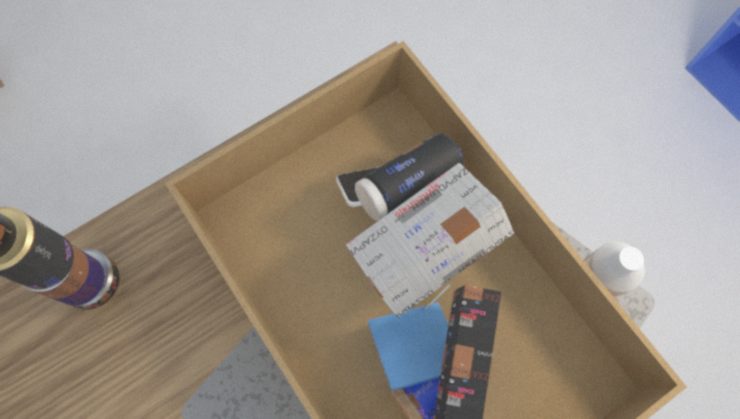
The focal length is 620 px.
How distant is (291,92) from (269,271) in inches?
37.89

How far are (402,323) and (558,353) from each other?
0.236 meters

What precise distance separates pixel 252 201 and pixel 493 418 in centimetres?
47.6

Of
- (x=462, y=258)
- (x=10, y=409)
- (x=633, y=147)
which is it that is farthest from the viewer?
(x=633, y=147)

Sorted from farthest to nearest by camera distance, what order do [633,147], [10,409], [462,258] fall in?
1. [633,147]
2. [10,409]
3. [462,258]

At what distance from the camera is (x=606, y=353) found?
0.890 m

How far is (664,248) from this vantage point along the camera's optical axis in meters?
1.637

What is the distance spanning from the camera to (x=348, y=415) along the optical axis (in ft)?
2.829

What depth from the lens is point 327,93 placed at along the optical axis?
0.898 metres

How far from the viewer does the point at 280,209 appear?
960mm

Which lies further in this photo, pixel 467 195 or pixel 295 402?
pixel 295 402

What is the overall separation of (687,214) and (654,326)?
1.073 feet

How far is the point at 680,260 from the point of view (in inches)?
64.01

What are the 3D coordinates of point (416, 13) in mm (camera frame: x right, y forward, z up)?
(141, 1872, 590)

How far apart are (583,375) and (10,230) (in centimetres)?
75.1

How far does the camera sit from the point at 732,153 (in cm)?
172.5

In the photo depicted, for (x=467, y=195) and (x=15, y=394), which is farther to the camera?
(x=15, y=394)

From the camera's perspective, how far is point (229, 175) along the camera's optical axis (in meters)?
0.927

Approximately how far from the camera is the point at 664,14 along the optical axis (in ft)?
6.140

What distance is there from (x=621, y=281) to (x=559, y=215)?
34.57 inches

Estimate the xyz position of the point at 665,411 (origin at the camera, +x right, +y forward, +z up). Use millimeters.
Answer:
(715, 1505, -489)

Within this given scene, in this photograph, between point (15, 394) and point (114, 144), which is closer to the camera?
point (15, 394)

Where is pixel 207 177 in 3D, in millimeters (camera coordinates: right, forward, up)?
(-233, 889, 46)
